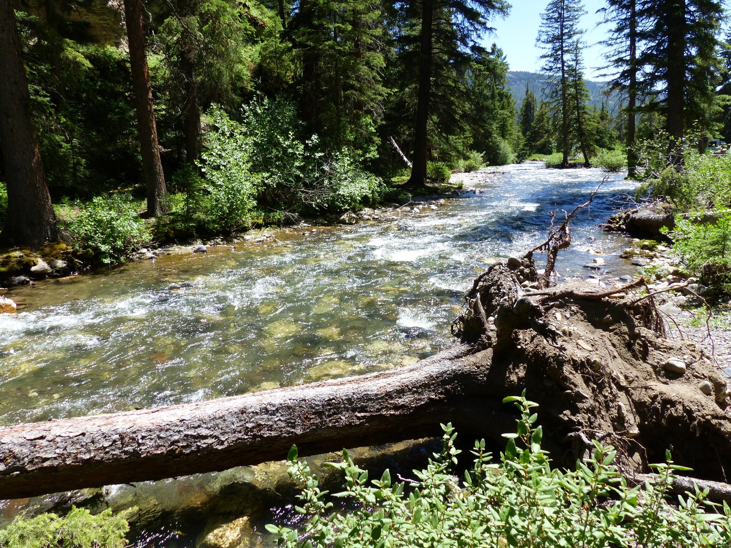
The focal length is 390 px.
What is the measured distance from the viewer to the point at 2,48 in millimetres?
7488

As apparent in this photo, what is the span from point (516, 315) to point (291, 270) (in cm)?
587

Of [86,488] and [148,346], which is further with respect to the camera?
[148,346]

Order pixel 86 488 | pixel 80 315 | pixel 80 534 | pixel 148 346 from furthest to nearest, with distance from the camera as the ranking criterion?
pixel 80 315 > pixel 148 346 > pixel 86 488 > pixel 80 534

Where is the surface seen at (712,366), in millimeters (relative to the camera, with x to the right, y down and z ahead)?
(2824, 755, 3150)

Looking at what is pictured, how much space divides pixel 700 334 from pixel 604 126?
166 ft

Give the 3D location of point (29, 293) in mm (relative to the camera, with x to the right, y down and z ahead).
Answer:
(-5978, 341, 6879)

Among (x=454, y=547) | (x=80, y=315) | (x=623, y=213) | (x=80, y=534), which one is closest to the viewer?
(x=454, y=547)

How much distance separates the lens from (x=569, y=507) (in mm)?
1537

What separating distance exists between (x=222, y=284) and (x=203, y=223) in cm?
396

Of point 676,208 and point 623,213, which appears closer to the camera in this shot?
point 676,208

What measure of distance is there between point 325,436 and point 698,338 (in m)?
4.41

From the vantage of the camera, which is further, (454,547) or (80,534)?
(80,534)

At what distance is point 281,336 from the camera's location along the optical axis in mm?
5328

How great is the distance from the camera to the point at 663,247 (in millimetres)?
8344

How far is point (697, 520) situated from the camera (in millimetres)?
1313

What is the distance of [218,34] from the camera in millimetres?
12055

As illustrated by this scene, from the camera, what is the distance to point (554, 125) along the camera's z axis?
3759 centimetres

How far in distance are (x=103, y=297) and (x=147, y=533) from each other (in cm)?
535

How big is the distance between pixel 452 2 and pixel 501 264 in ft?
56.6

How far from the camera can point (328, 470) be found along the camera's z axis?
3.07m

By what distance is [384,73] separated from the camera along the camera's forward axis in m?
19.7

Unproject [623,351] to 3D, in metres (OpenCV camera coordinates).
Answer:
(2.14, 0.65, 3.20)
